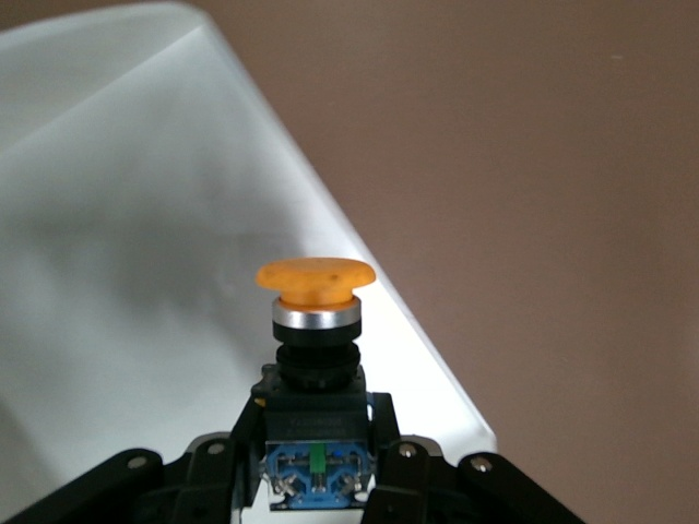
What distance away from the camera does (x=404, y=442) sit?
0.12 meters

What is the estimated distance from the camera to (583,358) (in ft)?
1.50

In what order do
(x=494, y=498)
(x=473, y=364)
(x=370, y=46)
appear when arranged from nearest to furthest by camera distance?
(x=494, y=498) → (x=370, y=46) → (x=473, y=364)

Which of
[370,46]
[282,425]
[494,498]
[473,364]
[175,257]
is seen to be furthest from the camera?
[473,364]

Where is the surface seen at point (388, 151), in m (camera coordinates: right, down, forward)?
(0.036, -0.112, 0.420)

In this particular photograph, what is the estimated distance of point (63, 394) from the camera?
21.0cm

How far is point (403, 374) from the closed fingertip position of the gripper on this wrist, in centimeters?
6.6

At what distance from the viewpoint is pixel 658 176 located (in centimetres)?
45.2

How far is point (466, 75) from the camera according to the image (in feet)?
1.39

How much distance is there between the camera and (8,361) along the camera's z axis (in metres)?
0.20

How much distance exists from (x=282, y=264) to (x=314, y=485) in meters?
0.07

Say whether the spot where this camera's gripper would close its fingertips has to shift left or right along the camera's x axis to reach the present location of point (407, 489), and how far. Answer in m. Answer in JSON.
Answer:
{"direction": "right", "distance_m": 0.024}

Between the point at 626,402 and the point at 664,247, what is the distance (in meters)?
0.18

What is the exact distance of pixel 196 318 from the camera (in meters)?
0.21

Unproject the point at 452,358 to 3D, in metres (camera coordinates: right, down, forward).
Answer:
(0.105, 0.099, 0.440)

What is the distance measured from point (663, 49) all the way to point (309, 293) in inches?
20.42

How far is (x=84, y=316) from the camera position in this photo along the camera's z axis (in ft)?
0.68

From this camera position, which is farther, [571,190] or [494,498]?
[571,190]

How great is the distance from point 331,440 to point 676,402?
0.51m

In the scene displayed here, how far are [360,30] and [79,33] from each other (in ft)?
1.01

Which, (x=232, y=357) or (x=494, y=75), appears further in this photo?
(x=494, y=75)

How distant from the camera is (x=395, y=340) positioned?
0.711 feet

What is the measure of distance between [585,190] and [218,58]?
1.301ft

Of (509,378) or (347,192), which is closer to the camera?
(347,192)

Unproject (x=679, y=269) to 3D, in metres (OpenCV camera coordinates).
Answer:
(0.361, 0.006, 0.461)

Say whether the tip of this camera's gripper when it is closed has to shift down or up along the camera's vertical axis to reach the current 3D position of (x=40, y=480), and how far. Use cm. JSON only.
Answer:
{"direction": "down", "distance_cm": 4.9}

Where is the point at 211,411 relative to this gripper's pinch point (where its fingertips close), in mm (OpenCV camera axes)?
(-61, 15, 49)
